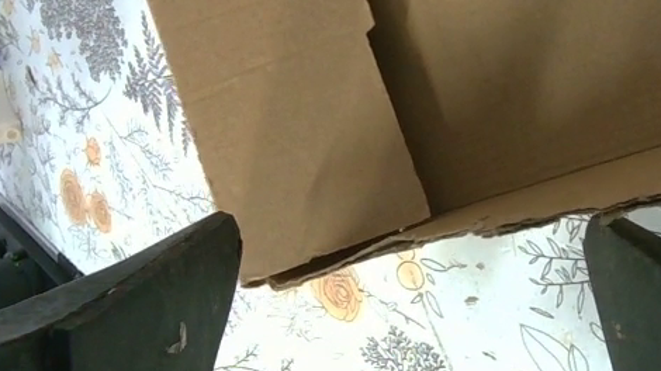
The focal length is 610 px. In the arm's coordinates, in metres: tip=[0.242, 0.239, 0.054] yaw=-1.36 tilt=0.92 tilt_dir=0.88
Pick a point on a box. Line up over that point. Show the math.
Box: at (522, 13)
Where the gripper would land: (500, 190)
Offset right in the image ≈ 0.003 m
Offset up in the image ≈ 0.051 m
Image right, in the arm's axes = (cos(yaw), sin(yaw)) = (cos(-1.36), sin(-1.36)) = (0.209, -0.978)
Image up, in the arm's axes = (-sin(yaw), cos(yaw)) = (0.978, 0.209)
Move = offset right · image right + offset up · image up = 0.003 · (0.209, -0.978) + 0.051 · (0.978, 0.209) = (0.051, 0.008) m
Goal = tip + move = (0.242, 0.239) + (0.051, 0.008) = (0.293, 0.247) m
Length of the move = √(0.051² + 0.008²) = 0.052 m
Lined up before the move (within 0.02 m)? 0.052 ≥ 0.02, so no
